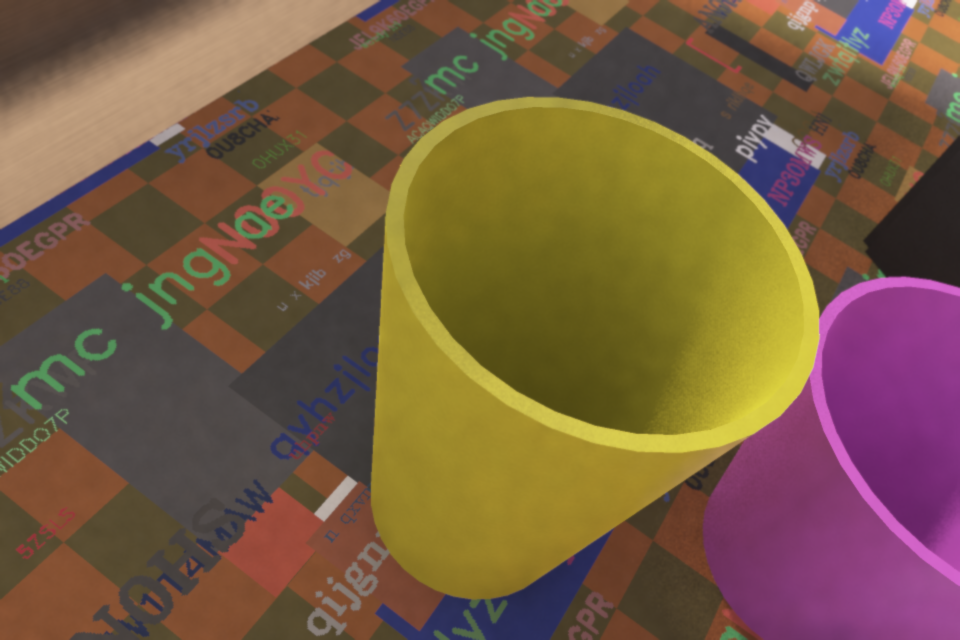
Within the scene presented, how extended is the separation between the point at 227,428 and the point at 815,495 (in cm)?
15.0

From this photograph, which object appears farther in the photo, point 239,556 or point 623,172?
point 239,556

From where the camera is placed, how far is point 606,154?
17.8cm

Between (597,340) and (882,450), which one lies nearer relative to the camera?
(597,340)

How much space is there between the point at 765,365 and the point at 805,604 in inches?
3.15

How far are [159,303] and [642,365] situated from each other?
0.142 metres

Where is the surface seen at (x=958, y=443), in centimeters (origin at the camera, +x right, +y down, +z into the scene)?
(13.3, 3.4, 23.0)

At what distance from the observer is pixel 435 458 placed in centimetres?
15.5

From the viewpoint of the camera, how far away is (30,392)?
0.723 ft

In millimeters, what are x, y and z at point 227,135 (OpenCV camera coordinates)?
(-89, -65, 292)

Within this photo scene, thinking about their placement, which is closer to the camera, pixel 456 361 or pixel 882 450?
pixel 456 361

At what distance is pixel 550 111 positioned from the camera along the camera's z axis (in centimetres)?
16.9

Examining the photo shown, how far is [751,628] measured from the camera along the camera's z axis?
0.754 ft

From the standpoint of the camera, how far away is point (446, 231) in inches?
7.07

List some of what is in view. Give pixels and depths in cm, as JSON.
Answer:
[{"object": "cup", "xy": [577, 321], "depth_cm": 21.1}]

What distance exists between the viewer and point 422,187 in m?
0.157

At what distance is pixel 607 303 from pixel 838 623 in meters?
0.094

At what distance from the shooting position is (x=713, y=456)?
0.137 metres
